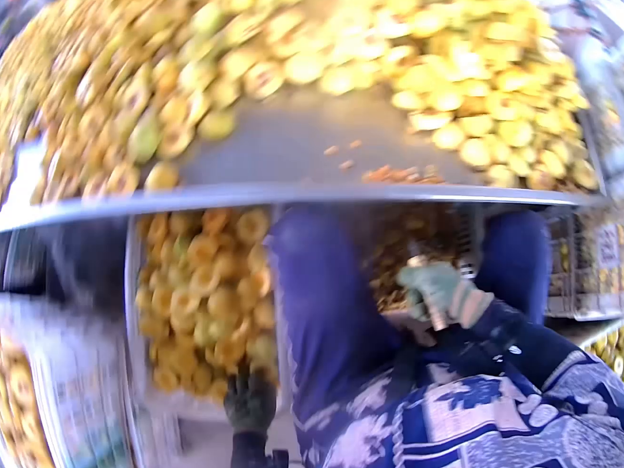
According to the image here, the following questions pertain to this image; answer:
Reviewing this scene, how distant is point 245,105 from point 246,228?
0.807ft

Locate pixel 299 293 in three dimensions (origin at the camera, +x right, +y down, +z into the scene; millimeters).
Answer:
(-17, 79, 388)

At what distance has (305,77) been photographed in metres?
0.477

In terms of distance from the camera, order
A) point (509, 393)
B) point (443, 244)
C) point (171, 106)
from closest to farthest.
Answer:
point (509, 393), point (171, 106), point (443, 244)

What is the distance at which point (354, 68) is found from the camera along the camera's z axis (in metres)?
0.447

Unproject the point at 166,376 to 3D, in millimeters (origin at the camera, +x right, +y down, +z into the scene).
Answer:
(-330, 308, 529)

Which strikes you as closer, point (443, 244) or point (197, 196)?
point (197, 196)

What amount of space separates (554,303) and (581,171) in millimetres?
415

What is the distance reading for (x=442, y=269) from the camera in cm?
38.5

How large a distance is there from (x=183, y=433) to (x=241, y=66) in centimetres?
101.9

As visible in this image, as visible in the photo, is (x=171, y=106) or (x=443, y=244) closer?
(x=171, y=106)

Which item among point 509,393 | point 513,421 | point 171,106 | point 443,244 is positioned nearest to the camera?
point 513,421

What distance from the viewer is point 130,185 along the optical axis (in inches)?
16.85

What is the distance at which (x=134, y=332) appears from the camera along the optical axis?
53.7 centimetres

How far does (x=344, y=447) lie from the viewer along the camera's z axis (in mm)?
239

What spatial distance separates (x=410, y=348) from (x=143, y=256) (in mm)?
584

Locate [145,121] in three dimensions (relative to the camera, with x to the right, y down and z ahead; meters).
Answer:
(-0.303, -0.200, 0.434)

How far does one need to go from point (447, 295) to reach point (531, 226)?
0.227 metres

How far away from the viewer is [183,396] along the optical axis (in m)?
0.540

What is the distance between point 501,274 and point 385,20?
18.69 inches

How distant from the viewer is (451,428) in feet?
0.654

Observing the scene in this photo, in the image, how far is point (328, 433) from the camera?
0.350 meters
